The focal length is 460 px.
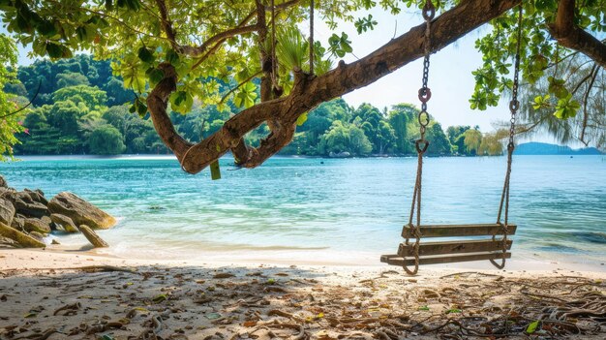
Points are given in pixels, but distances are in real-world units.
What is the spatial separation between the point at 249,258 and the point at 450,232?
6.42m

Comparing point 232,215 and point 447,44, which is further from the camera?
point 232,215

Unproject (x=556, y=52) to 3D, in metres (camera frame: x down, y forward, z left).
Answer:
(-1.39, 5.48, -3.01)

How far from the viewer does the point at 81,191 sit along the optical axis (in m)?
30.8

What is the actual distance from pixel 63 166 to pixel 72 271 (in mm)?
68886

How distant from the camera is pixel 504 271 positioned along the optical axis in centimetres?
696

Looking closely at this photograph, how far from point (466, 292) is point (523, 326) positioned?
136 cm

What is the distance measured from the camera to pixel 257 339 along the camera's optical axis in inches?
132

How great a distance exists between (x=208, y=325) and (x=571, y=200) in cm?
2957

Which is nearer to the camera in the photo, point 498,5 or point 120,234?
point 498,5

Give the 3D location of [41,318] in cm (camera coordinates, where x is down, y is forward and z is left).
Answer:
(118, 365, 208)

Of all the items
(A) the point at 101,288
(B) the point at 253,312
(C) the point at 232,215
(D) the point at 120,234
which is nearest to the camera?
(B) the point at 253,312

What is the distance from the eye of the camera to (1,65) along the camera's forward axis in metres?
13.7

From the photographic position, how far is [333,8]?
27.4 ft

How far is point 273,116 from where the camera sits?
14.0ft

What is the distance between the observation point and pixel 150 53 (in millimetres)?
3633

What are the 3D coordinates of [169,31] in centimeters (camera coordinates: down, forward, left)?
(-142, 473, 137)

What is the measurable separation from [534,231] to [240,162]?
13735 mm

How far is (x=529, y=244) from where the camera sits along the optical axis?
13.2 metres

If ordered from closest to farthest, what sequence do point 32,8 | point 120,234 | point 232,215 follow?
point 32,8 → point 120,234 → point 232,215

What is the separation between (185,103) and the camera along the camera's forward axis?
4.98 meters

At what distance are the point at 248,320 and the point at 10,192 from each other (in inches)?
520

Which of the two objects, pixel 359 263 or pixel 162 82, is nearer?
pixel 162 82
